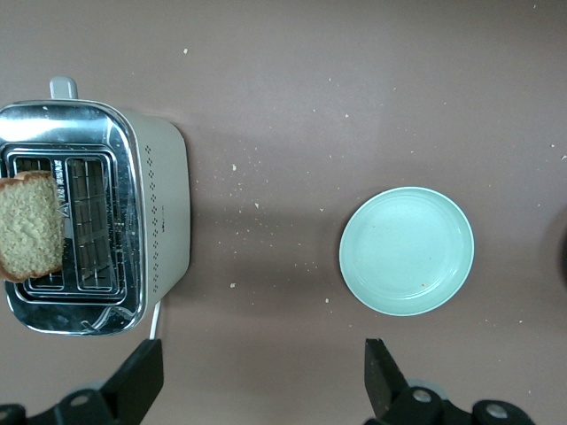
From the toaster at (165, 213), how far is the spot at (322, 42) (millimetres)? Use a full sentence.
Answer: Going straight from the toaster at (165, 213) to the spot at (322, 42) covers 319mm.
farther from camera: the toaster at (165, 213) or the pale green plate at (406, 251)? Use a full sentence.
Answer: From the camera's viewpoint, the farther of the toaster at (165, 213) and the pale green plate at (406, 251) is the pale green plate.
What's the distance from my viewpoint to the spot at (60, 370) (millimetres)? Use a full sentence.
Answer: Looking through the camera, the spot at (60, 370) is about 585mm away.
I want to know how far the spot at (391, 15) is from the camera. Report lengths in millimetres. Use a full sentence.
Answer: Judging by eye, the spot at (391, 15) is 471mm from the camera.
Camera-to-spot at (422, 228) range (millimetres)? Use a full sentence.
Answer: The camera sees the spot at (422, 228) at a depth of 519mm.
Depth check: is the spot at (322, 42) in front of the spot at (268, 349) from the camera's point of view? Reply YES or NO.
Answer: YES
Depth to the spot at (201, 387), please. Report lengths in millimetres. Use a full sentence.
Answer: The distance between the lens and the spot at (201, 387) is 584mm.
